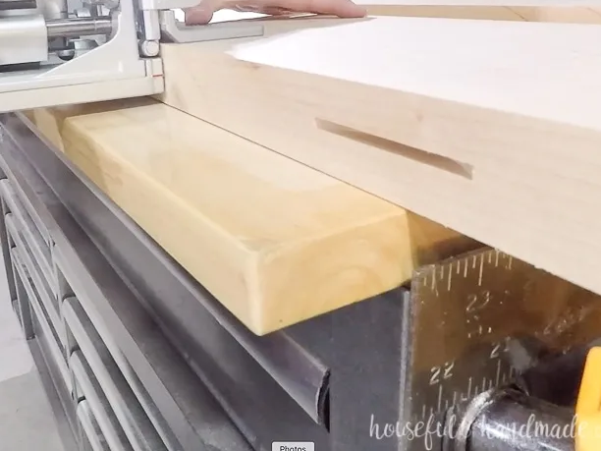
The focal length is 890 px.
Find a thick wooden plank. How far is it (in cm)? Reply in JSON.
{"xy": [244, 211], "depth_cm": 57.0}
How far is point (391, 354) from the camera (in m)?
0.566
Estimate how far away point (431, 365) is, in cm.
56.5
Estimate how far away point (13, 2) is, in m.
0.783
